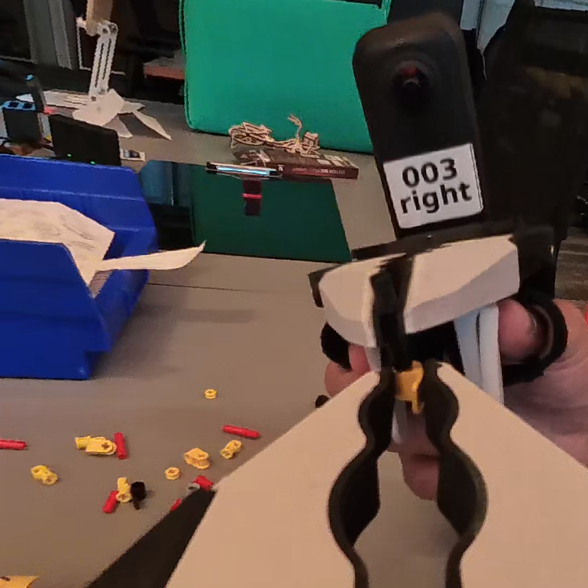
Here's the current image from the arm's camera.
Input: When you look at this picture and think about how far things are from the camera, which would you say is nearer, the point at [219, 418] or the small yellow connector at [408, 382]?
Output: small yellow connector at [408, 382]
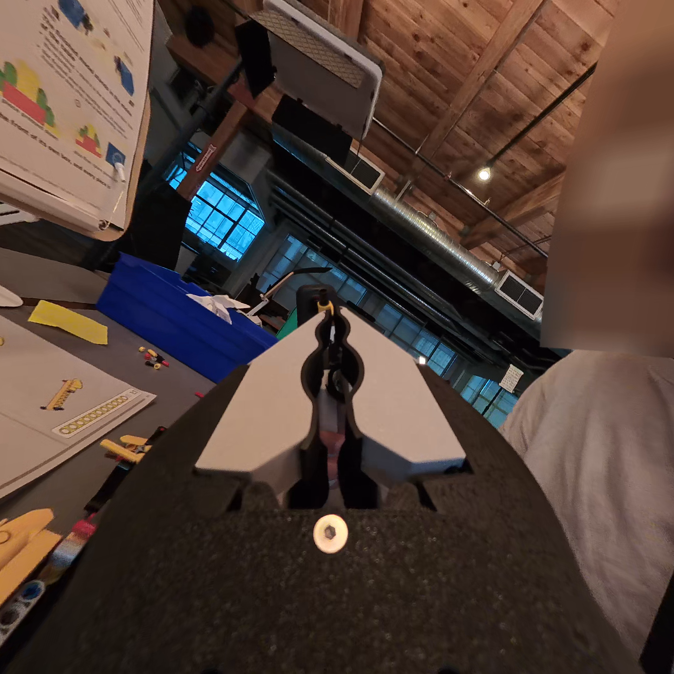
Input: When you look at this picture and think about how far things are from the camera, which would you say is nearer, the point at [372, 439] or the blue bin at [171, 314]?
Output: point at [372, 439]
